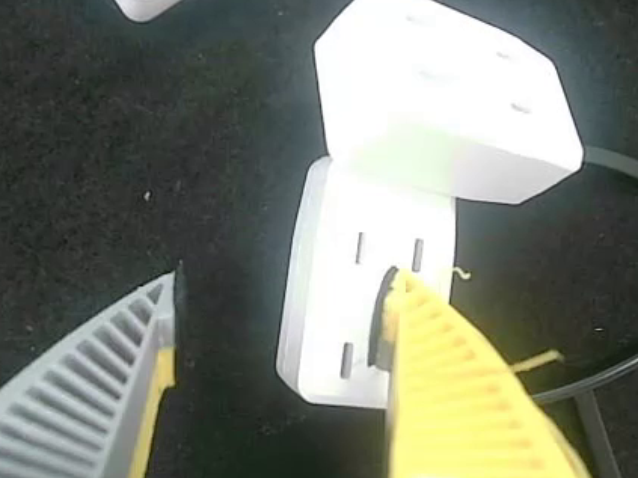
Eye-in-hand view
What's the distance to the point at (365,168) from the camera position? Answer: 13.1 cm, roughly.
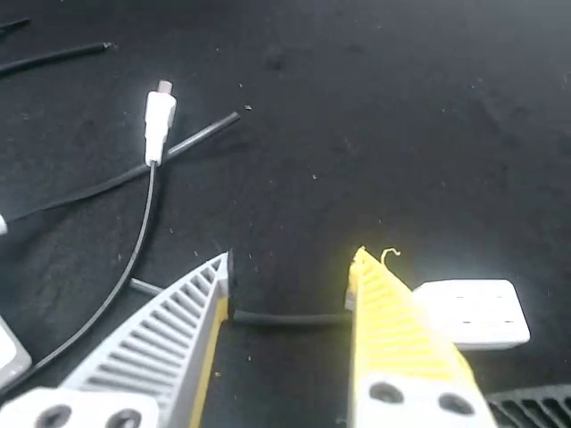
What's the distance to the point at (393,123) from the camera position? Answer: 27.8 cm, roughly.
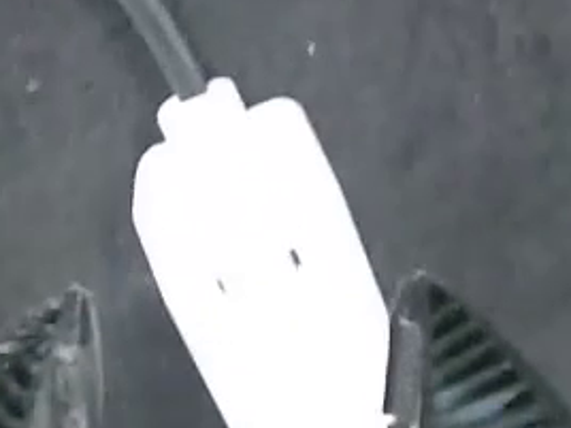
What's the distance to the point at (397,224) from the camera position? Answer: 16.8 cm, roughly.
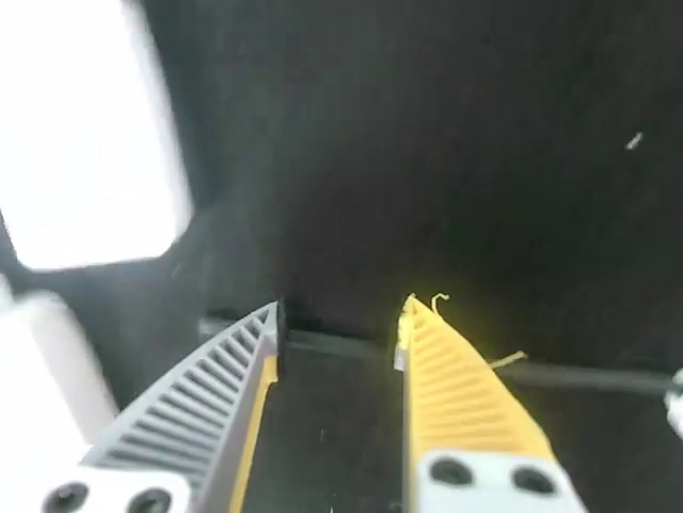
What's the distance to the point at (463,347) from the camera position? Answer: 10.7 cm, roughly.
